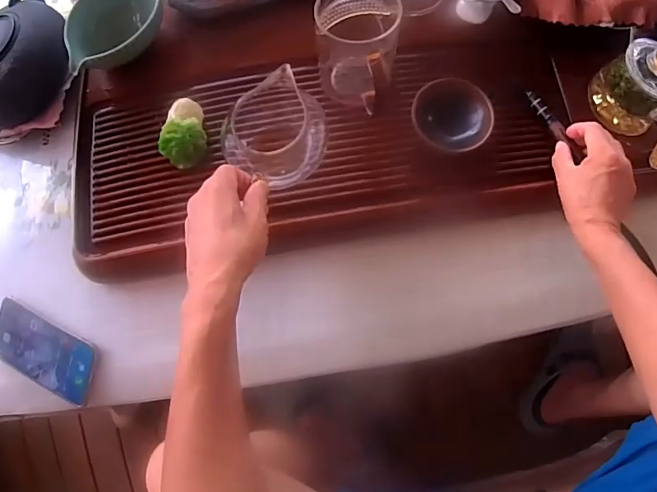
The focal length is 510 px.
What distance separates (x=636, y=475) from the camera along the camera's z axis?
0.482 m

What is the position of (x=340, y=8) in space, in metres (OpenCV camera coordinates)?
(0.002, -0.225, 0.448)

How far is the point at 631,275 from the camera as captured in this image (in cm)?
38.3

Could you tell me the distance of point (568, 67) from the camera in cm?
55.3

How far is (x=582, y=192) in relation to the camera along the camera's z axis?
17.43 inches

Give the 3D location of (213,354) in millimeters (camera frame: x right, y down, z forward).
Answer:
(-83, 74, 347)

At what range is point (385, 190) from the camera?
1.796 ft

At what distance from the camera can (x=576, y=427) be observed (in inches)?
32.80

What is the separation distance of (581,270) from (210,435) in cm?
42.1

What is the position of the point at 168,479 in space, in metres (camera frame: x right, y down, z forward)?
(-0.125, 0.166, 0.332)

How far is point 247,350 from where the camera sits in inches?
20.85

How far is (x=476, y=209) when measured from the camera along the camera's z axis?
20.87 inches

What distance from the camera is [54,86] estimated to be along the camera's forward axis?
1.869 feet
